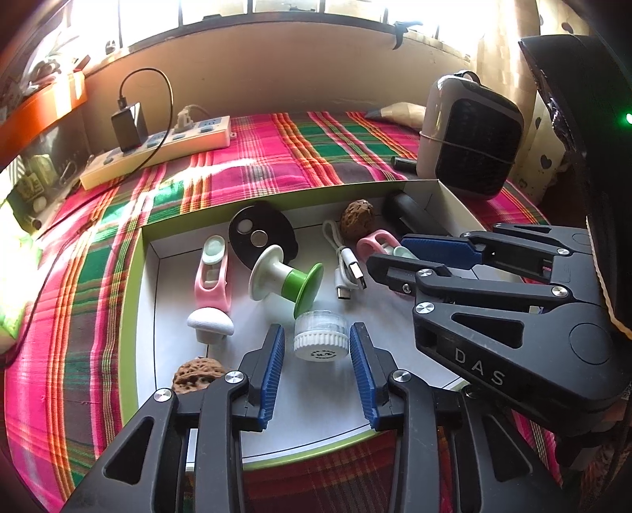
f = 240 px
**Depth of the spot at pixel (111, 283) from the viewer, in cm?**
Approximately 14.2 cm

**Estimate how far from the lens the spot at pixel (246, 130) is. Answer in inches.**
Approximately 12.6 in

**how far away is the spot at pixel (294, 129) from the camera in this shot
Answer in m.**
Approximately 0.322 m

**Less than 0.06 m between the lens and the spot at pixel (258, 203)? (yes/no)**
No

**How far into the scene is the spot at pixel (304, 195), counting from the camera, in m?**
Approximately 0.159 m

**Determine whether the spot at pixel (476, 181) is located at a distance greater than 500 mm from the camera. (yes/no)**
No

